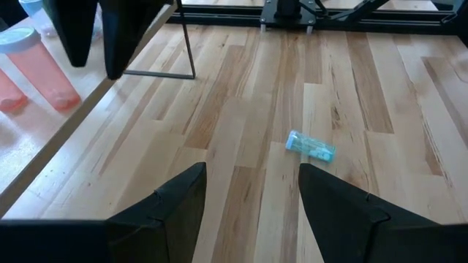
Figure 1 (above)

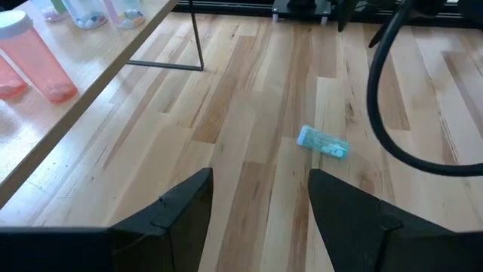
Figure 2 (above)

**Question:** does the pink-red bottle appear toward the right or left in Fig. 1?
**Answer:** left

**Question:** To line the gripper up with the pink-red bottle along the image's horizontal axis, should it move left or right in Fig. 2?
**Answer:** left

